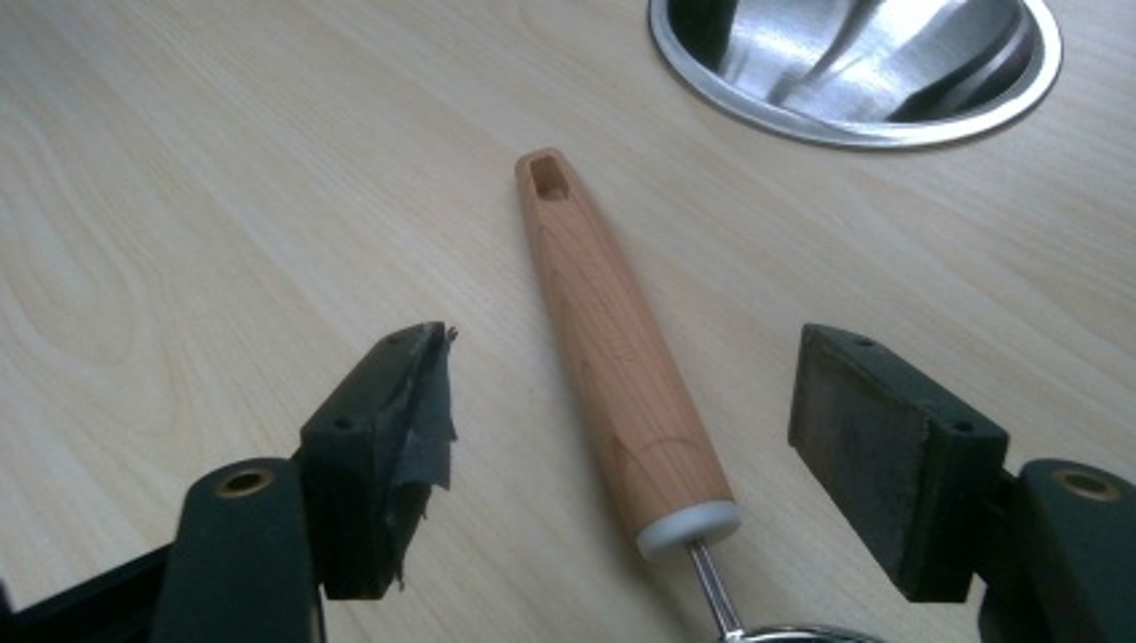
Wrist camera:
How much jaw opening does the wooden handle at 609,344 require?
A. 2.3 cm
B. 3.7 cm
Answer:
A
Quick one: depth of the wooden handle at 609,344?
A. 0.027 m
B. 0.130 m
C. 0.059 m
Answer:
B
